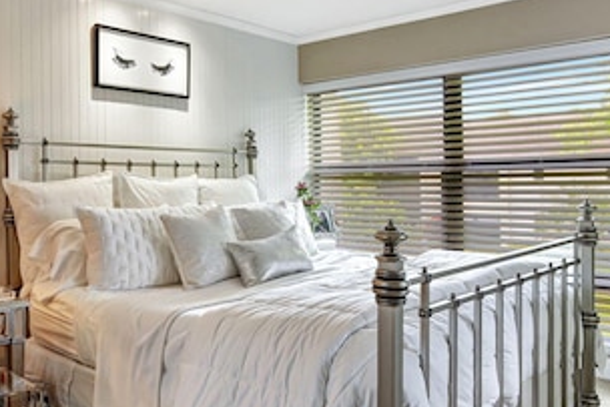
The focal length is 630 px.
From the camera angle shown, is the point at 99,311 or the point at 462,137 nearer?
the point at 99,311

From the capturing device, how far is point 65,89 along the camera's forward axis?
3642 millimetres

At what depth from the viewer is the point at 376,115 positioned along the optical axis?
17.3ft

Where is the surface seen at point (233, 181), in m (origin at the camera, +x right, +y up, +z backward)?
(-0.50, 0.15, -4.27)

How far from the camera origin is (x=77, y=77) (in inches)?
146

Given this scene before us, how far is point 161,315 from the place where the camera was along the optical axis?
7.94 ft

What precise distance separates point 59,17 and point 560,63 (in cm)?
323

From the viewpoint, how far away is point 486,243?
15.5ft

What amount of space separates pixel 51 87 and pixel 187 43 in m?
1.24

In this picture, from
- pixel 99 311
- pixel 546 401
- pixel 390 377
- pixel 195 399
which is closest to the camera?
pixel 390 377

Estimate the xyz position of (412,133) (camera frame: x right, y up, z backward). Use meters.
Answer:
(0.80, 0.55, -5.09)

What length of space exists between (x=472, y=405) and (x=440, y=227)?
8.74ft

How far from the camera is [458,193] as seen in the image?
4.85m

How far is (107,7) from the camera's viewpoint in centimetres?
391

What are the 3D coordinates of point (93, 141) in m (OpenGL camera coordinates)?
(-1.35, 0.40, -3.82)

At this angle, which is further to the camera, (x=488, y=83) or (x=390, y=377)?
(x=488, y=83)

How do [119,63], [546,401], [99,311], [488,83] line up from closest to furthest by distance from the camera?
[99,311], [546,401], [119,63], [488,83]

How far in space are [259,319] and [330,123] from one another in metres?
3.64

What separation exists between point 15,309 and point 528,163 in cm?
344

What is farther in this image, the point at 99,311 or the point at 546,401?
the point at 546,401

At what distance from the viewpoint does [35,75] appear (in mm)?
3465

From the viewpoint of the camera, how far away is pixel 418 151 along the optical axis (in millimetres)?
5056

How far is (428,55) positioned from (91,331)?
11.0ft
